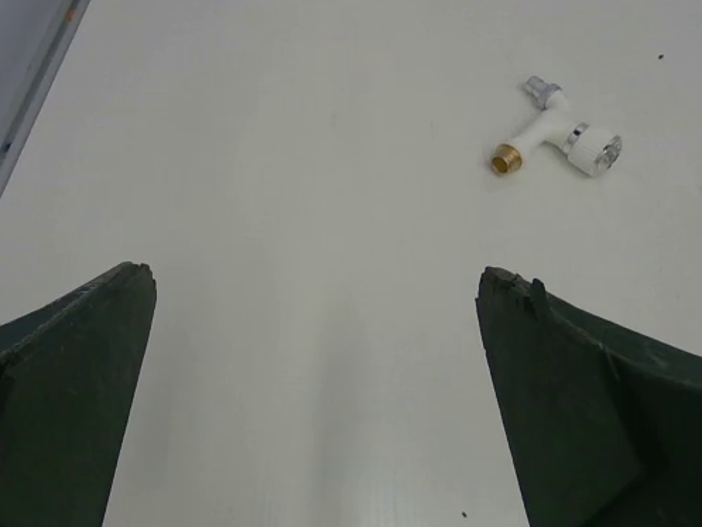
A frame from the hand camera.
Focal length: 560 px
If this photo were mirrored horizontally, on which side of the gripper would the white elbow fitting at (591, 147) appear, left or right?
left
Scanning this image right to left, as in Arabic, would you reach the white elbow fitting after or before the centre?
before
